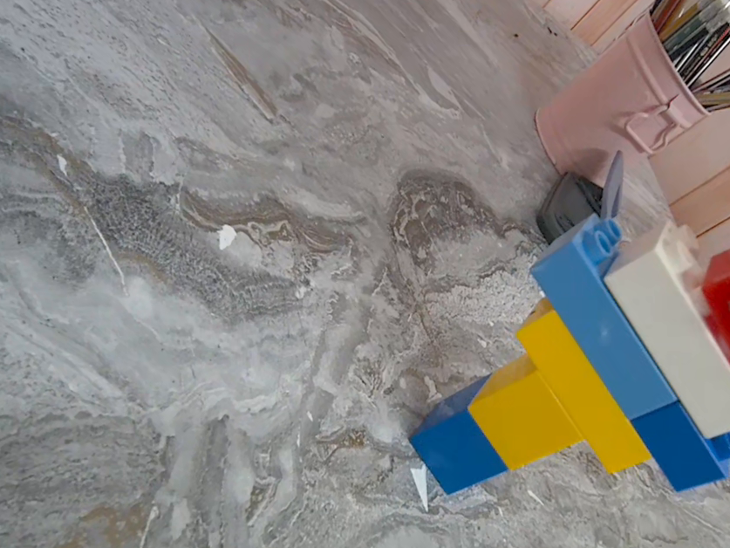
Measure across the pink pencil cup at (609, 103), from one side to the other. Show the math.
True size ≈ 8.3 cm
Edges: (586, 69), (647, 156)
Size in the image = √((647 − 586)² + (156 − 69)²) = 106 px
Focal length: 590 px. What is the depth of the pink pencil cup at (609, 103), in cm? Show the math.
Depth = focal length × true size ÷ size in the image = 590 × 8.3 ÷ 106 = 46.2 cm
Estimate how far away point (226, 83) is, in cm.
27.8
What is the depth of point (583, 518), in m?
0.336
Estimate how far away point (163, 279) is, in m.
0.216
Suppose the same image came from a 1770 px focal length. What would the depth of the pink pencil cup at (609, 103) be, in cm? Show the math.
Depth = focal length × true size ÷ size in the image = 1770 × 8.3 ÷ 106 = 138.6 cm
